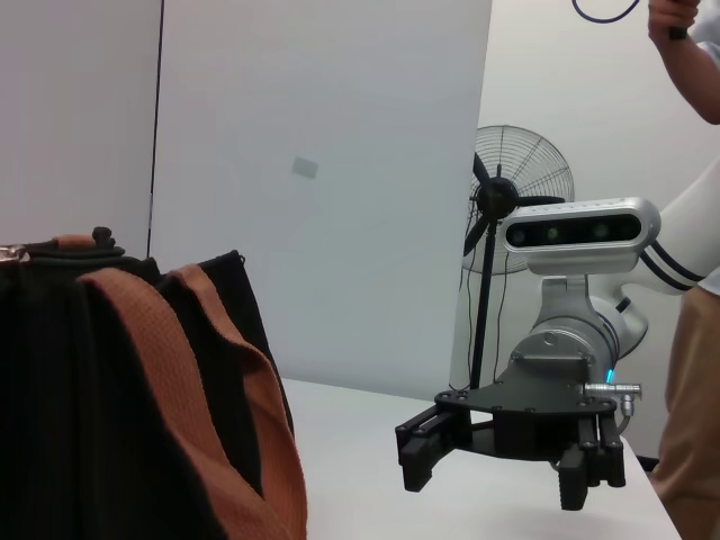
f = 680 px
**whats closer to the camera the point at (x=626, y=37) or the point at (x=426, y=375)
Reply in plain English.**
I'd say the point at (x=426, y=375).

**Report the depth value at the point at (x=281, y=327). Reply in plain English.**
That's 34.1 inches.

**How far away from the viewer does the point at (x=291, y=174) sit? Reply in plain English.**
I'd say 33.0 inches.

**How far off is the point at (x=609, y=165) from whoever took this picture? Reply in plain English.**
80.8 inches, roughly.

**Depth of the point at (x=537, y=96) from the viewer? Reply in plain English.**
Estimated at 81.4 inches.

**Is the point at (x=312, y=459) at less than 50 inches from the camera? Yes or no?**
Yes

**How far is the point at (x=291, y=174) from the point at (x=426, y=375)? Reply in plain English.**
11.6 inches

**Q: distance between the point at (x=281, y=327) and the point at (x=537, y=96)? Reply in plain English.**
Just about 58.6 inches.

